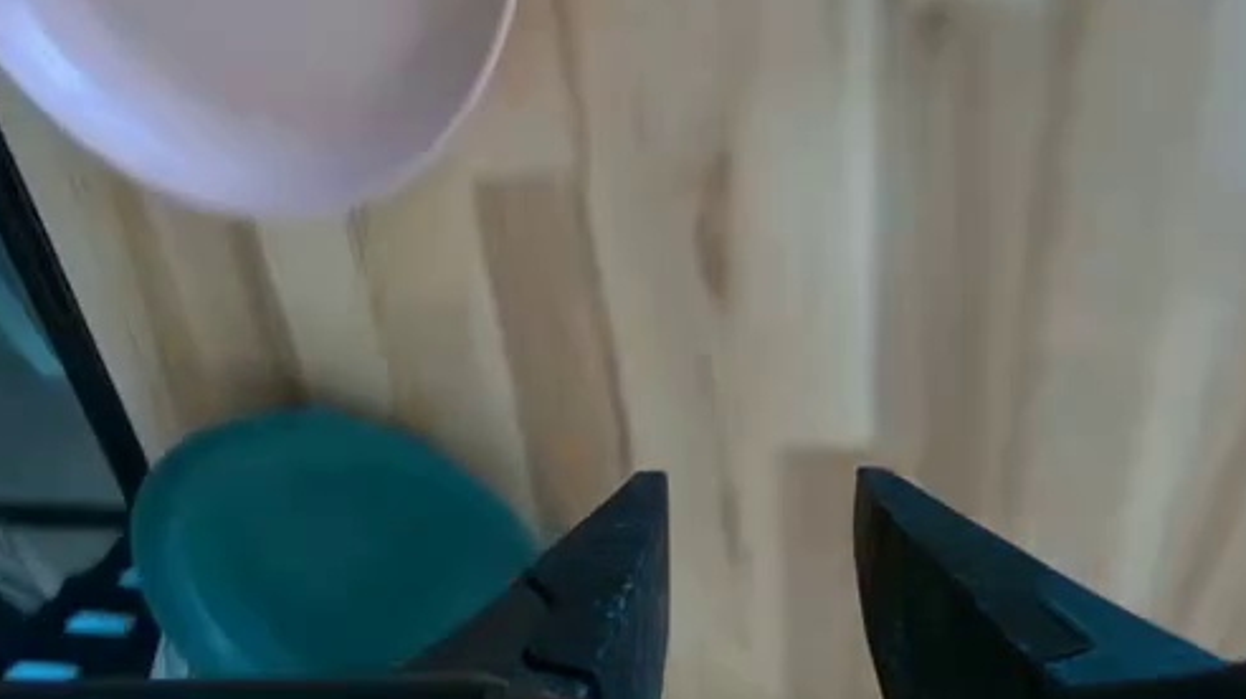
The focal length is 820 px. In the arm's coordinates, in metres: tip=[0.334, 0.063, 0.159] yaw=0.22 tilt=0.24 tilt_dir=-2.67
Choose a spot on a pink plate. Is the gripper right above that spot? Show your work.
Pink plate: at (251, 46)
Spot straight below the gripper: (843, 216)
Error right in the image ≈ -0.194 m
Error up in the image ≈ 0.050 m
Image right, in the arm's axes = (cos(yaw), sin(yaw)) = (cos(0.22), sin(0.22)) = (0.976, 0.218)
Image up, in the arm's axes = (-sin(yaw), cos(yaw)) = (-0.218, 0.976)
Move = error right × image right + error up × image up = -0.194 × (0.976, 0.218) + 0.050 × (-0.218, 0.976) = (-0.200, 0.007) m
Goal = tip + move = (0.334, 0.063) + (-0.200, 0.007) = (0.134, 0.070) m
Length of the move = √((-0.200)² + 0.007²) = 0.200 m
Lined up (within 0.02 m)? 0.200 ≥ 0.02, so no
